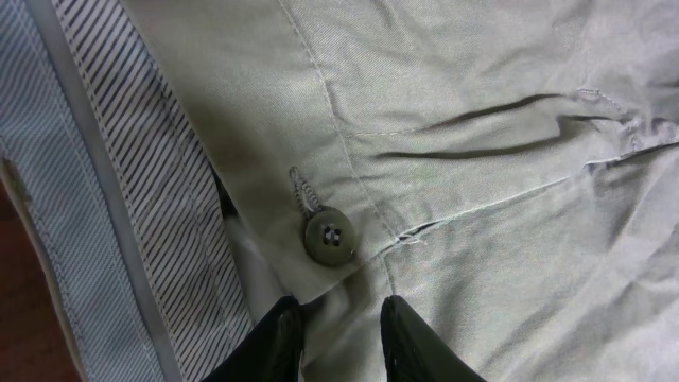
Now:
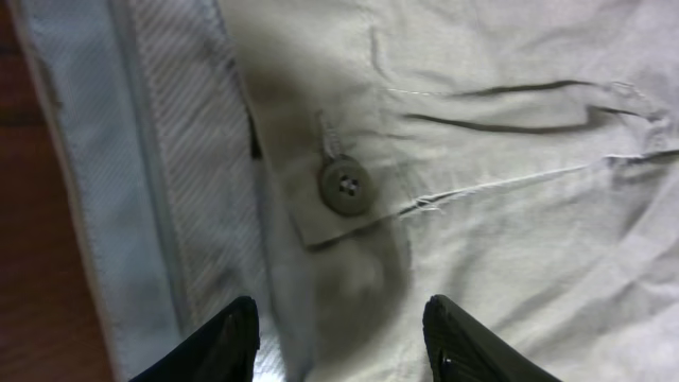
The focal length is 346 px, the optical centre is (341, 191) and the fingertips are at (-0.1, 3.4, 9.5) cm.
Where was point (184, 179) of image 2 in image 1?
[158, 250]
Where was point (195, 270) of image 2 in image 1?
[180, 335]
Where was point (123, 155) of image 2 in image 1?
[94, 236]
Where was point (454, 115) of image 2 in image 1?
[426, 147]
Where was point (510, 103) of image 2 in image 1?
[481, 127]
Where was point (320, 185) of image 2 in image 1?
[305, 242]
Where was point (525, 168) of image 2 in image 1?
[506, 189]
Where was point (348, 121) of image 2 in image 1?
[321, 172]
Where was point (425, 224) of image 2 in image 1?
[408, 257]
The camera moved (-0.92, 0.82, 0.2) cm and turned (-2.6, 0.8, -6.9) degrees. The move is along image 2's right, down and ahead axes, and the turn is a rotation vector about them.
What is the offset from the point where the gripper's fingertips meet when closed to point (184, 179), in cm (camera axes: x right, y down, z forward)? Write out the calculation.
Same point in image 1: (158, 250)
Lens distortion: small
With the camera's turn undone = (158, 250) rotated by (2.6, -0.8, 6.9) degrees = (148, 212)
Parallax in x = 148 - 184 = -36 px
Pixels from centre = 148 - 341 = -193 px
Depth = (focal length * move right - pixels from centre * move ahead) / parallax = (346 * (-0.92) - (-193) * 0.2) / (-36) = (-318.32 - (-38.6)) / (-36) = -279.72 / (-36) = 7.8 cm
Right of the camera = (x - centre x) * depth / focal length = (184 - 341) * 7.8 / 346 = -3.5 cm
Down from the camera = (y - centre y) * depth / focal length = (179 - 191) * 7.8 / 346 = -0.3 cm
Offset = (right, down, depth) - fingertips = (-3.5, -0.3, 7.8) - (-0.1, 3.4, 9.5) = (-3.4, -3.7, -1.7) cm
Between the fingers? no
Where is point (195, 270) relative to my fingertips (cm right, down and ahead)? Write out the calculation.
Same point in image 1: (180, 335)
Lens distortion: small
With the camera's turn undone = (180, 335) rotated by (2.6, -0.8, 6.9) degrees = (162, 298)
Parallax in x = 162 - 195 = -33 px
Pixels from centre = 162 - 341 = -179 px
Depth = (focal length * move right - pixels from centre * move ahead) / parallax = (346 * (-0.92) - (-179) * 0.2) / (-33) = (-318.32 - (-35.8)) / (-33) = -282.52 / (-33) = 8.6 cm
Right of the camera = (x - centre x) * depth / focal length = (195 - 341) * 8.6 / 346 = -3.6 cm
Down from the camera = (y - centre y) * depth / focal length = (270 - 191) * 8.6 / 346 = 2.0 cm
Offset = (right, down, depth) - fingertips = (-3.6, 2.0, 8.6) - (-0.1, 3.4, 9.5) = (-3.5, -1.4, -0.9) cm
Between the fingers? maybe
